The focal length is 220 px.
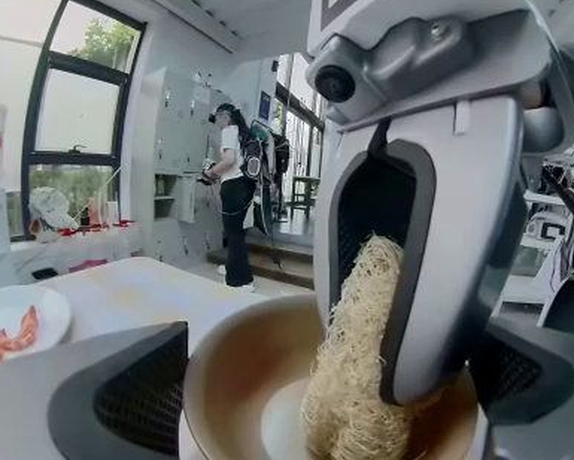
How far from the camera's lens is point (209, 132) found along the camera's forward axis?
7.270 feet

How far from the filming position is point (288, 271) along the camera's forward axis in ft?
7.009

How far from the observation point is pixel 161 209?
1.953m

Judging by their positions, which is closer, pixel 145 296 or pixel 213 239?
pixel 145 296

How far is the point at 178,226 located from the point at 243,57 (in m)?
2.425

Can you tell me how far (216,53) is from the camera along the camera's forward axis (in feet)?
8.157

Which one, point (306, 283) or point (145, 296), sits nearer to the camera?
point (145, 296)

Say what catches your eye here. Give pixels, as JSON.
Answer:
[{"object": "bowl", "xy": [240, 414]}, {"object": "scrubber", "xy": [352, 384]}]

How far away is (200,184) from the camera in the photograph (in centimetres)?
225.2

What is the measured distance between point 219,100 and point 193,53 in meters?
0.795

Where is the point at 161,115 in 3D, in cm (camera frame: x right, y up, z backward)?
(-110.4, 94.0, -174.4)

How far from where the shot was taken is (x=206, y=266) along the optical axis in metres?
2.328

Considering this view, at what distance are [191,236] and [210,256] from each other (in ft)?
1.026

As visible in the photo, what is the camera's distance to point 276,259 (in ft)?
7.845

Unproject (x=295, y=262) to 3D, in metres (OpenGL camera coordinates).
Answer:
(0.087, -0.335, -2.353)

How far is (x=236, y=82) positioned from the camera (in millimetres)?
2917

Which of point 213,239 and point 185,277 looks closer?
point 185,277

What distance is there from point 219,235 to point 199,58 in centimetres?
213.2
